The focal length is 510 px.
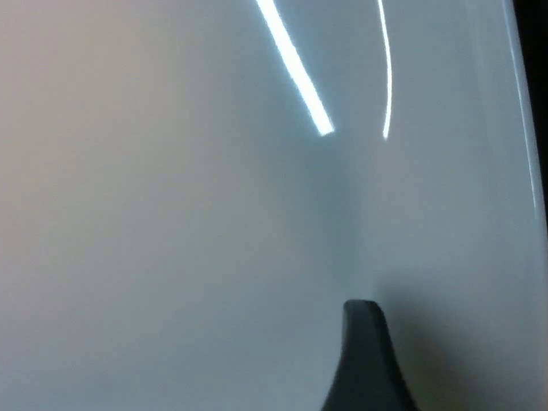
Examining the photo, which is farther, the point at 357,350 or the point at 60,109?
the point at 60,109

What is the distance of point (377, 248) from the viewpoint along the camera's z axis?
0.133m

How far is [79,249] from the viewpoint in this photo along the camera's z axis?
166 mm

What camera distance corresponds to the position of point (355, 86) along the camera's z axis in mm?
129

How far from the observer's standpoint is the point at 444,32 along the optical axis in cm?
11.9

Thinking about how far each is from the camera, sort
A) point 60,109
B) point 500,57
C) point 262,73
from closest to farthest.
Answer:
point 500,57 → point 262,73 → point 60,109

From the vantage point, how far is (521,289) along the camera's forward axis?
121 millimetres

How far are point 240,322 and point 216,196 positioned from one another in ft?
0.124

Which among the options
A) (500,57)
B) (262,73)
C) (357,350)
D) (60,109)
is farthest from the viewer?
(60,109)

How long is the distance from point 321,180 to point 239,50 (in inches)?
1.59

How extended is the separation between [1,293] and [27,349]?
0.069 ft

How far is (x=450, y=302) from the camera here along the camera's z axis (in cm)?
12.7

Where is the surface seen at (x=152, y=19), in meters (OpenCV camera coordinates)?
(-0.033, -0.051, 0.143)

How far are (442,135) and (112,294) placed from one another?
0.110 m

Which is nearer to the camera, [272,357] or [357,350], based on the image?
[357,350]

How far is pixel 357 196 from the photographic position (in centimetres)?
13.4

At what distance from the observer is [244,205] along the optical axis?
0.474 feet

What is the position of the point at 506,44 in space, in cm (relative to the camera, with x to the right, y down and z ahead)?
(5.1, -3.5, 11.4)

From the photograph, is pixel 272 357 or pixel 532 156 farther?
pixel 272 357

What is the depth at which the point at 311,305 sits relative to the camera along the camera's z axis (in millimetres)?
143

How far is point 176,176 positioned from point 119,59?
1.46 inches

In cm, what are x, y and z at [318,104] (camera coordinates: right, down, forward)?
(1.2, -2.6, 13.3)

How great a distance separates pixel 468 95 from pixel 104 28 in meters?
0.100
